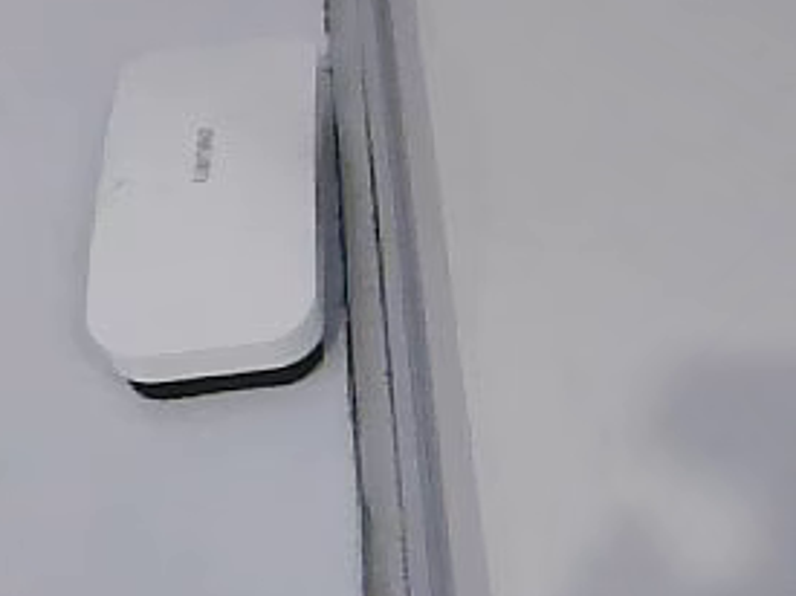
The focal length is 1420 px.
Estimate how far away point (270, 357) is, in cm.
37.7
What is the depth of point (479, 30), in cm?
48.9
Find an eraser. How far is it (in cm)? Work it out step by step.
Position in the image: (209, 221)
Edges: (95, 218), (312, 216)
Size in the image = √((312 - 95)² + (218 - 216)²) = 217 px
Physical size ≈ 6.0 cm
Depth = focal length × physical size / size in the image = 1420 × 6.0 / 217 = 39.3 cm
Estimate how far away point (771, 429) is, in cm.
38.0
